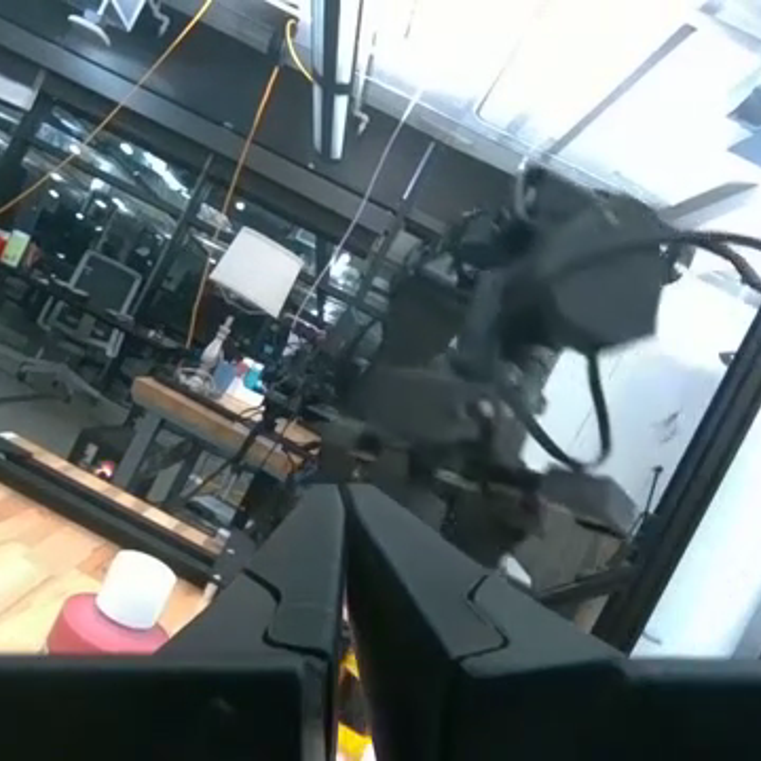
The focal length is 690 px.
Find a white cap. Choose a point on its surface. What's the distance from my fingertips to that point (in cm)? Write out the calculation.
Where the fingertips would meet: at (355, 506), depth ≈ 11.0 cm
White cap: at (140, 580), depth ≈ 27.6 cm
Ahead = object depth - fingertip depth = 27.6 - 11.0 = 16.6 cm
Right of the fingertips ≈ -7.1 cm
Down from the fingertips ≈ 5.9 cm
Distance = sqrt(ahead^2 + right^2 + down^2) = sqrt(16.6^2 + (-7.1)^2 + 5.9^2) = 19.0 cm
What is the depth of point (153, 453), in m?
2.133
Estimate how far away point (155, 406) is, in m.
1.946
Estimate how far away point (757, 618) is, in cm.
319.2
